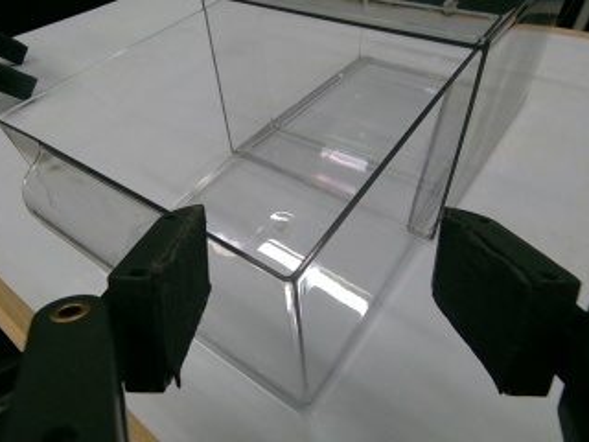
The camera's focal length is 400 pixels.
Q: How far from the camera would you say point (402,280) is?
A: 21.1 cm.
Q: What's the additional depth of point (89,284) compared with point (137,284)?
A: 15.2 cm.
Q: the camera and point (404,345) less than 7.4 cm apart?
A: No.
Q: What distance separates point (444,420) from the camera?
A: 16.3 cm.
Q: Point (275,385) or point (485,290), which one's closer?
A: Point (485,290).
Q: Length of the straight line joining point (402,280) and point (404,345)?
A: 3.6 cm.
